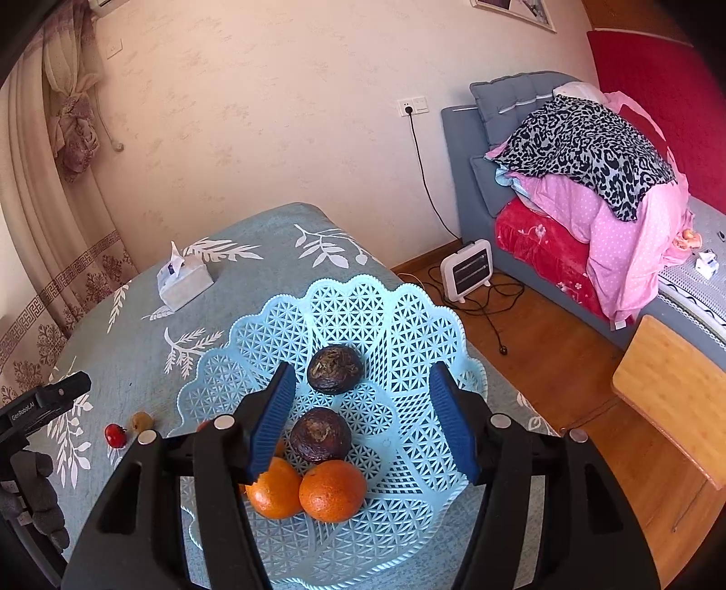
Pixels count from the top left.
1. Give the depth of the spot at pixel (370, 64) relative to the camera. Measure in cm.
99.0 cm, roughly.
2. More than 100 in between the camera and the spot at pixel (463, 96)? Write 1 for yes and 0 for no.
0
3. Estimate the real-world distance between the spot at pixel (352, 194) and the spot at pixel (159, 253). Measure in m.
It comes to 0.976 m.
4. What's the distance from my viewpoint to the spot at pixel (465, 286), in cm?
About 131.2 cm.
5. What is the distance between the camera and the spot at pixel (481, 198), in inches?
I'd say 51.9 in.
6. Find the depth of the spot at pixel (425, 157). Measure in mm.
It's about 1332 mm away.
